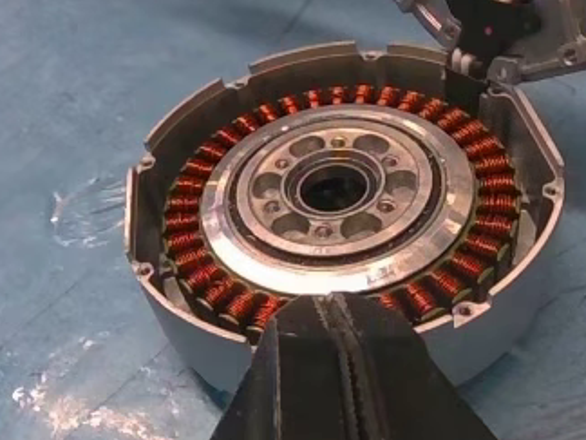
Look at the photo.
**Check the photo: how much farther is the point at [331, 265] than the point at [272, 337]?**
roughly 66 mm

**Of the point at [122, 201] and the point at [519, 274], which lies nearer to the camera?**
the point at [519, 274]

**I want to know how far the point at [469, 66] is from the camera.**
roughly 175 mm

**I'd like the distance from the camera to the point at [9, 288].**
roughly 192 mm

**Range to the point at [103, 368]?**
roughly 170 mm

